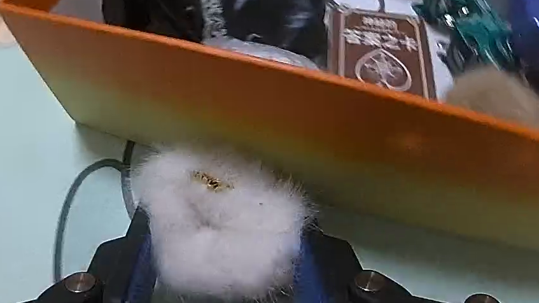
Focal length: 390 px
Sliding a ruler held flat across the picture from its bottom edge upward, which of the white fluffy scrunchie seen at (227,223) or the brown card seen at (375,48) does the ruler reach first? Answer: the white fluffy scrunchie
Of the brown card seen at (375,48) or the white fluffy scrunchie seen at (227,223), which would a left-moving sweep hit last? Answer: the white fluffy scrunchie
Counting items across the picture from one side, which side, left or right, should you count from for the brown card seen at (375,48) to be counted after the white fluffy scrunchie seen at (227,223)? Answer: left
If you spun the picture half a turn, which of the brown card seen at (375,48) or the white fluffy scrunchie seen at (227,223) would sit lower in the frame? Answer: the brown card
